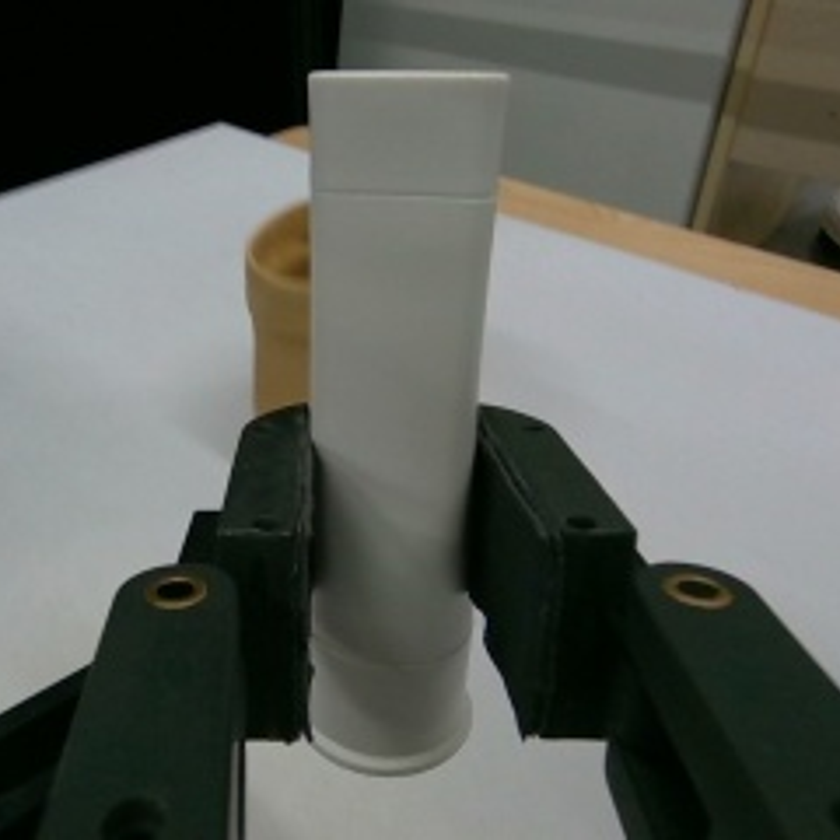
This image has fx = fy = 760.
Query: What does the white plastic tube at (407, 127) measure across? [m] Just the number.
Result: 0.018
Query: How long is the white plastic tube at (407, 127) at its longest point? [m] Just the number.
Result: 0.081
